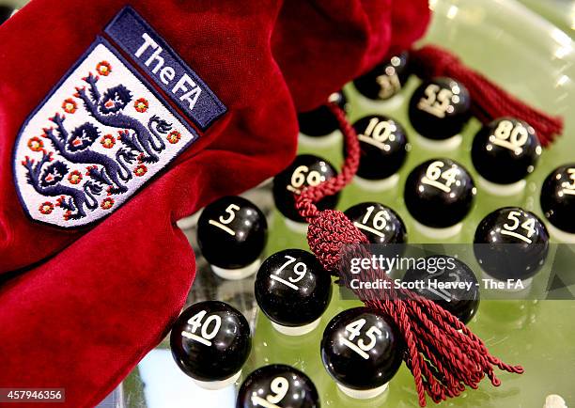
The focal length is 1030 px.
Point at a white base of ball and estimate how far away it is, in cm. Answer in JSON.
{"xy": [363, 391], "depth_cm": 58.1}
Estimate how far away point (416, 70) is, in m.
0.74
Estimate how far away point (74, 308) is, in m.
0.55
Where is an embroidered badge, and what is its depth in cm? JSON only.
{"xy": [106, 133], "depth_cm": 56.6}
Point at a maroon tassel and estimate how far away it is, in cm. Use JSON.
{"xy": [411, 312], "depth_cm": 57.8}
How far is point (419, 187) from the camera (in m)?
0.63
